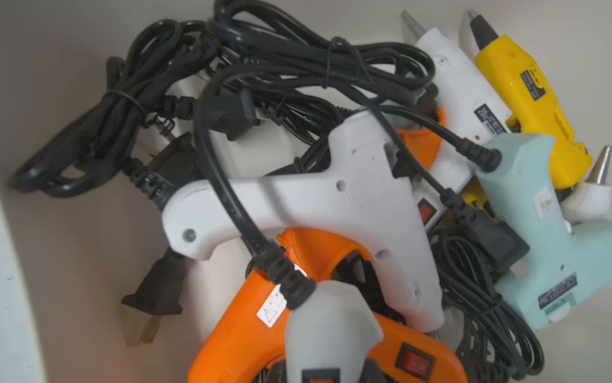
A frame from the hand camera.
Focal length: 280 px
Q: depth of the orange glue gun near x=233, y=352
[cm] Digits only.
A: 12.6
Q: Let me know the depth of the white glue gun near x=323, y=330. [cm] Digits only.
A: 7.6
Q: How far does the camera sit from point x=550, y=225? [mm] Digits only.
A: 151
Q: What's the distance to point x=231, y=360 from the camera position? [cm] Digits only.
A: 12.6
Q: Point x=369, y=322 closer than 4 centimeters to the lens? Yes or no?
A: no
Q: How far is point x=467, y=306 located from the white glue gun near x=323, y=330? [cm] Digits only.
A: 10.7
